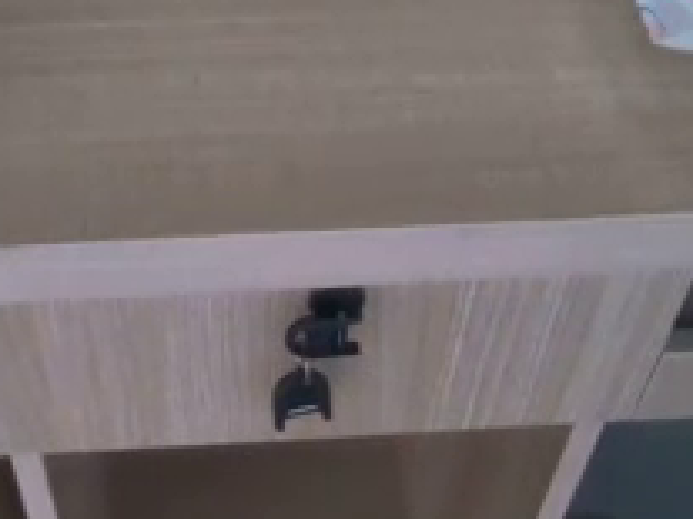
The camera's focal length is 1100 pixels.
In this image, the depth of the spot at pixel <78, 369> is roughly 44 centimetres.
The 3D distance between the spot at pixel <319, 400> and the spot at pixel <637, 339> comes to 14 centimetres.
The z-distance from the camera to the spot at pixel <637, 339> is 49 centimetres.
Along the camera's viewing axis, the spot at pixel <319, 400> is 45 centimetres out.
